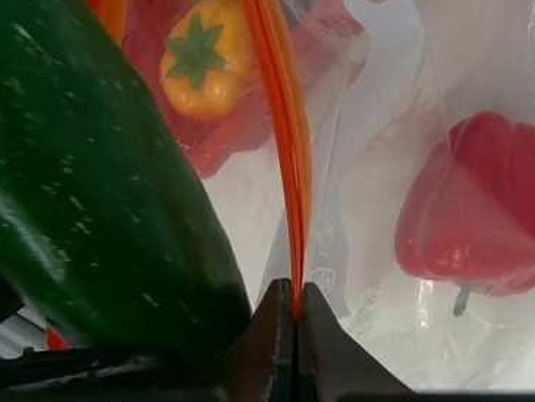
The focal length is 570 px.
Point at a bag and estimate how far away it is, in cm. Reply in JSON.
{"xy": [432, 77], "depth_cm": 33.9}
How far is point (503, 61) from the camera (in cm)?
32.0
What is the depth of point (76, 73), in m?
0.101
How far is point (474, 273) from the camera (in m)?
0.289
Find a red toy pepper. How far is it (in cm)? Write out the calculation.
Pixel: (477, 228)
Endpoints: (460, 283), (515, 124)
Apparent size = √((515 - 460)² + (283 - 124)²) = 168 px
Physical size ≈ 9.2 cm
Distance = focal length × physical size / apparent size = 570 × 9.2 / 168 = 31.2 cm
